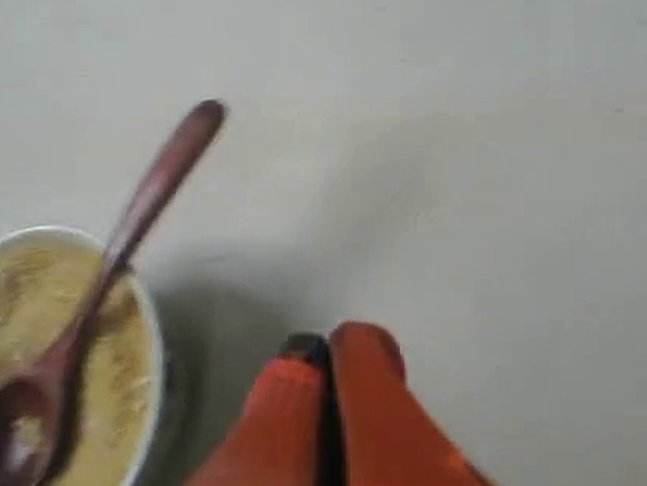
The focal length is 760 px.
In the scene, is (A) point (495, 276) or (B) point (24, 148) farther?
(B) point (24, 148)

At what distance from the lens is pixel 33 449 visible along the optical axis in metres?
0.292

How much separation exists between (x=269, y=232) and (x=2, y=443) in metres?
0.128

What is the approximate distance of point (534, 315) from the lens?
0.266 m

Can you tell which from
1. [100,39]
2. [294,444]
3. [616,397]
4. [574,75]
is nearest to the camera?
[294,444]

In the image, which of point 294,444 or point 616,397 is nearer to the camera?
point 294,444

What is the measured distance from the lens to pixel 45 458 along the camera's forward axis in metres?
0.288

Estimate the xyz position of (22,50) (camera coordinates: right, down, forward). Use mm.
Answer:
(-165, -105, 416)

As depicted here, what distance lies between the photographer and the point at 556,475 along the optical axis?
0.824 feet

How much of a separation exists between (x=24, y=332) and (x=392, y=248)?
0.147 meters

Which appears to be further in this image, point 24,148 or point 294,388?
point 24,148

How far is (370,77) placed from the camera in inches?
12.52

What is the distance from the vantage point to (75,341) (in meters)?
0.286

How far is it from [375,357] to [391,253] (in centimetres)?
18.9

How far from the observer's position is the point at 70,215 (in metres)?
0.370

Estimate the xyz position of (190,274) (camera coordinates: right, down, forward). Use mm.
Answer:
(-57, 14, 332)

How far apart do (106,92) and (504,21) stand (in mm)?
199

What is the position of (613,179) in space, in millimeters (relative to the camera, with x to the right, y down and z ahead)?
(100, -22, 266)

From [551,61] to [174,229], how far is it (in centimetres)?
17.4

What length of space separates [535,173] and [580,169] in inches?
0.61

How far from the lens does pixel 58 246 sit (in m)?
0.302

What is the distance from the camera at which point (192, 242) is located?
336 millimetres

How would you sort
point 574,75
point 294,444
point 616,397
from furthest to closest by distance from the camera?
point 574,75 → point 616,397 → point 294,444
